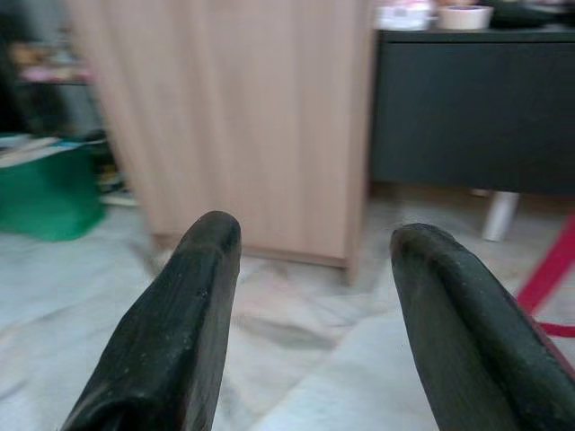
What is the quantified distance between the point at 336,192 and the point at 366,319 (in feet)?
1.00

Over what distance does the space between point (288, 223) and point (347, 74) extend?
36.3 centimetres

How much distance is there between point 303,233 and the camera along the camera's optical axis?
0.87 metres

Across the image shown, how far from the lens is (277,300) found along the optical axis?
2.952 ft

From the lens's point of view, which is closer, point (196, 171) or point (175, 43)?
point (175, 43)

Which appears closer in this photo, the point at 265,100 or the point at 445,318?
the point at 445,318

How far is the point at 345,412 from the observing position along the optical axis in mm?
674

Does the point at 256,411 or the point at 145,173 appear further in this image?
the point at 145,173

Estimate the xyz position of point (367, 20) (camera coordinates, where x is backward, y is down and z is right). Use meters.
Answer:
(-0.599, -0.319, 0.129)

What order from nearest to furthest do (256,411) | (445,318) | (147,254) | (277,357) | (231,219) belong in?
1. (445,318)
2. (231,219)
3. (256,411)
4. (277,357)
5. (147,254)

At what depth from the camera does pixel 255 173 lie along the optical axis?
2.647 feet

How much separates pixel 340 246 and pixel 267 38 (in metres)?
0.47

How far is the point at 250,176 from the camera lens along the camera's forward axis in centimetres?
81.5

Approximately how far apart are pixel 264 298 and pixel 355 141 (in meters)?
0.45

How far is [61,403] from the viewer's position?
723 mm

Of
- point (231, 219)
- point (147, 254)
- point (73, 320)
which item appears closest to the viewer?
point (231, 219)

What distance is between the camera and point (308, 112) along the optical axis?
2.276ft

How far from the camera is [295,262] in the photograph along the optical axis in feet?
3.29

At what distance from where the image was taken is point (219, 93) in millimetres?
720

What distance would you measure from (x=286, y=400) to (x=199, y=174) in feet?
1.70

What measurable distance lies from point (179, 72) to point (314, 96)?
0.897 ft

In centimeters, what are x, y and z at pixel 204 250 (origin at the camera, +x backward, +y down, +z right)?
(-7.5, 0.8, -1.7)

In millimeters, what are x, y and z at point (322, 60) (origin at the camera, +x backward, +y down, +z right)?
(-630, -264, 59)
